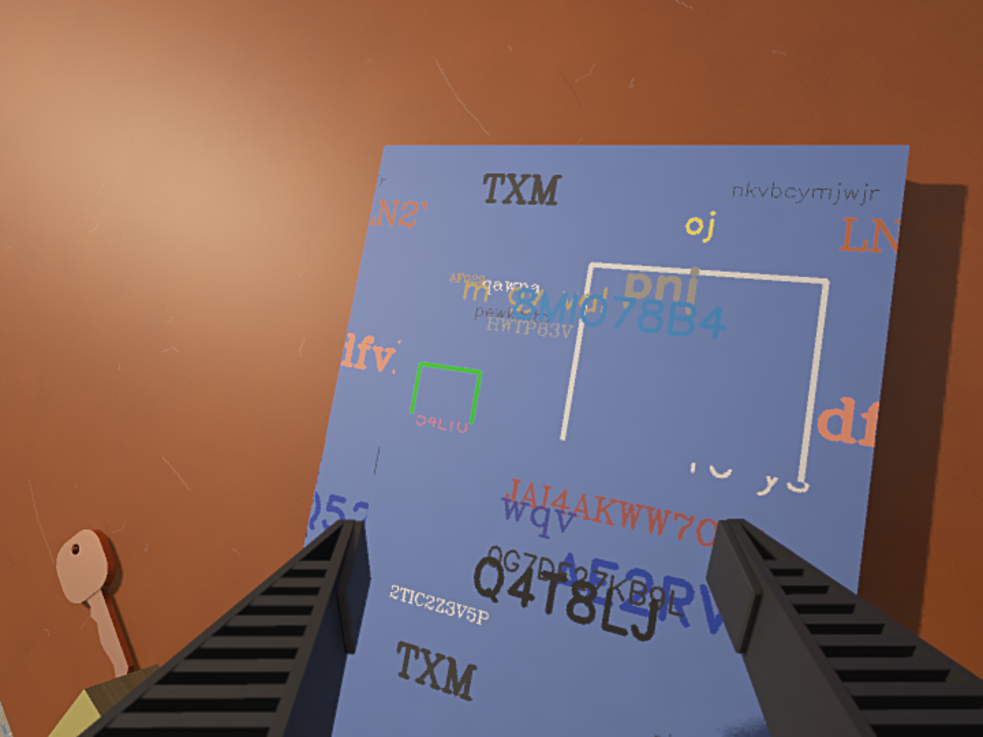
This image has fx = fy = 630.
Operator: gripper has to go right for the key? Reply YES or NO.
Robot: NO
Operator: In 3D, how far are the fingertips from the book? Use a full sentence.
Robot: The book is located 2 inches from the end effector's fingertips.
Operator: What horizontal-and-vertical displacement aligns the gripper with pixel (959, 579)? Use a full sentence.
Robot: To point right at pixel (959, 579), I need to shift 4 inches to the right and 1 inch down.
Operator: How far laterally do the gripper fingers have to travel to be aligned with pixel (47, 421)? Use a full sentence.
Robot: The off-center distance of pixel (47, 421) from the gripper centerline is 7 inches to the left.
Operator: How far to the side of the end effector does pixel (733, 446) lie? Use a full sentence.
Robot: The horizontal offset in the image from the tool tip to pixel (733, 446) is 2 inches to the right.
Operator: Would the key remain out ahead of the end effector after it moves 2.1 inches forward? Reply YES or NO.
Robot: YES
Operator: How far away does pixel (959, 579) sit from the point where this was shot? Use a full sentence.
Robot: Seen from the camera, pixel (959, 579) lies at a depth of 6 inches.
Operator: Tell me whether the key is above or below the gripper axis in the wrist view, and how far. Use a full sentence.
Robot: On the wrist cam picture, the key is away from where the fingers aim, vertically, by 3 inches down.
